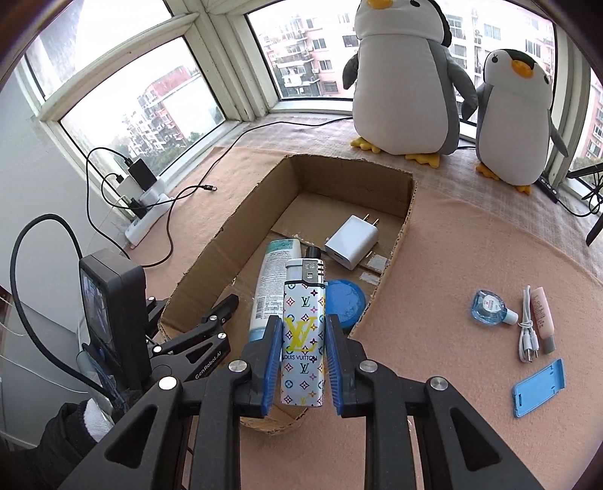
Q1. Tell me the distance from the camera to the surface at 482,371.
A1. Roughly 149 mm from the viewpoint.

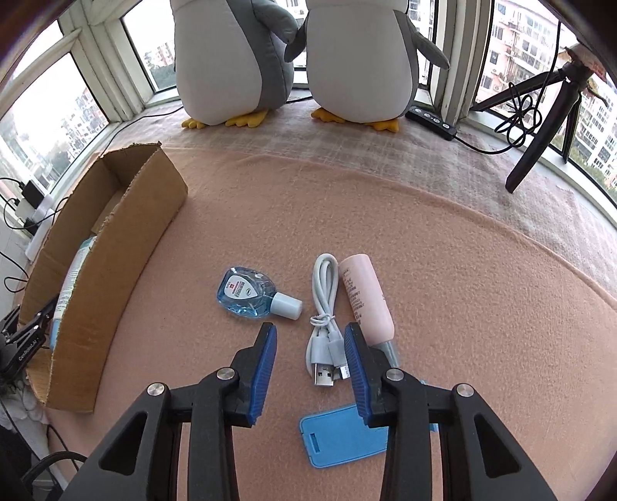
Q2. Tell me the distance from the camera to the surface at 155,245.
A2. Roughly 187 mm from the viewpoint.

